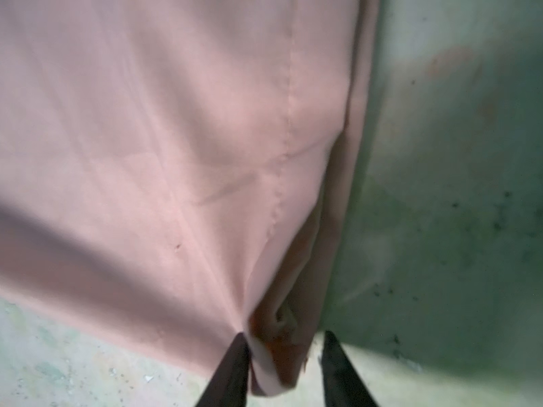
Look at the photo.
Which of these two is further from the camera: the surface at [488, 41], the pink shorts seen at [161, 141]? The pink shorts seen at [161, 141]
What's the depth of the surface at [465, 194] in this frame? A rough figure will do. 7 cm
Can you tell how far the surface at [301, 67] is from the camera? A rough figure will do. 8 cm
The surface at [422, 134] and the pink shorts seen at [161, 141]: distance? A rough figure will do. 10 cm
